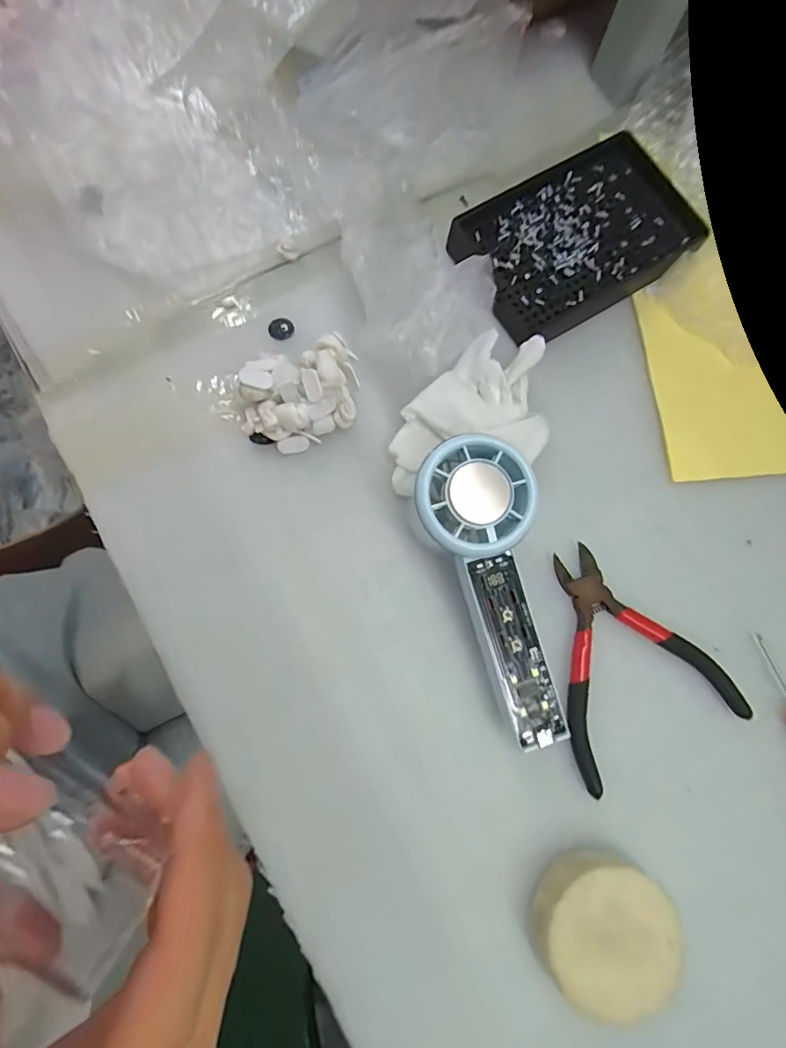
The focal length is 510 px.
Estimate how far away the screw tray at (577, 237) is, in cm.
31.7
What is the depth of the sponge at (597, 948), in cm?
24.2
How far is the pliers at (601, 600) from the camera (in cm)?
27.8
